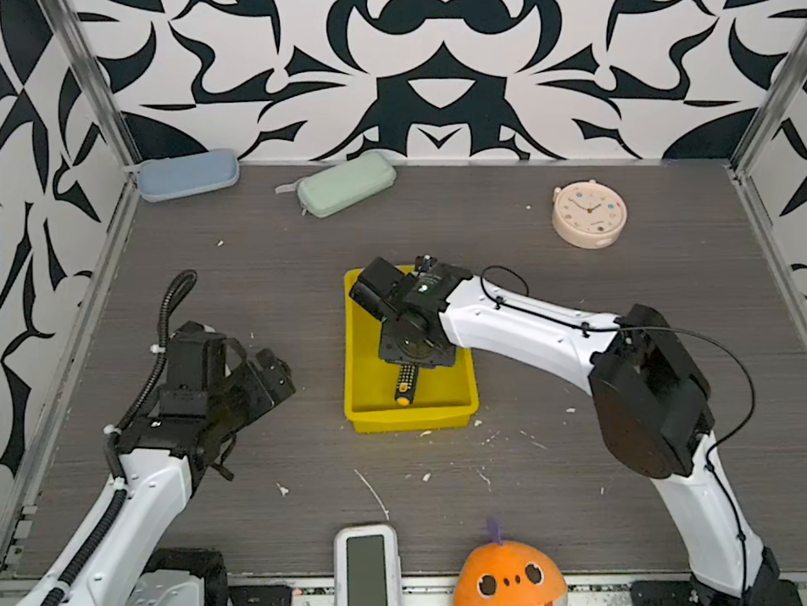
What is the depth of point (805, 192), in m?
1.09
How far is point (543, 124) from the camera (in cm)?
121.7
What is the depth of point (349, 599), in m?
0.73
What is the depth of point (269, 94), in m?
1.16
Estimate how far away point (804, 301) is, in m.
1.10
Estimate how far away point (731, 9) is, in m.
1.03
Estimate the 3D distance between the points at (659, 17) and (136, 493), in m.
0.99
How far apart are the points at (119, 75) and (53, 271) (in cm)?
35.6
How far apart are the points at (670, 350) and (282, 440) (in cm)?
56.4
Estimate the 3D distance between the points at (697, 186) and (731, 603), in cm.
76.7
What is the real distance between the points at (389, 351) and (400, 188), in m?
0.42
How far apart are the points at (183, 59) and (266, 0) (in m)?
0.20
